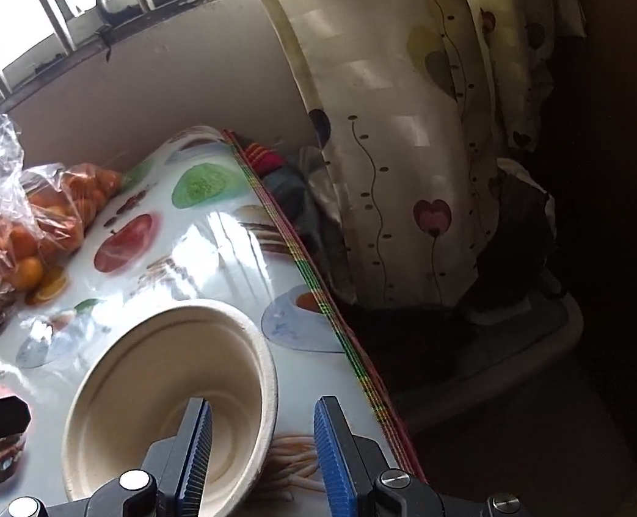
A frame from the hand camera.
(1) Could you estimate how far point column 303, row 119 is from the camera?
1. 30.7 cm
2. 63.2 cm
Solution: 2
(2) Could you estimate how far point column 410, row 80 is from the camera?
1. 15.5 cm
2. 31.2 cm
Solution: 2
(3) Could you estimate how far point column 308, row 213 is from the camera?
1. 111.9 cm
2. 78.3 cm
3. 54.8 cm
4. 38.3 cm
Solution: 3
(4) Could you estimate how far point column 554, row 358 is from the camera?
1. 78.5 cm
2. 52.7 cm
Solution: 2
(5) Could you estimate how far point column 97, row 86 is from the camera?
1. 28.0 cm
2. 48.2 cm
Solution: 2
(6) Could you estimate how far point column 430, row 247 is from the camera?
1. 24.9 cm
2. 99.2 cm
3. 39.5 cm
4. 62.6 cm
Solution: 3
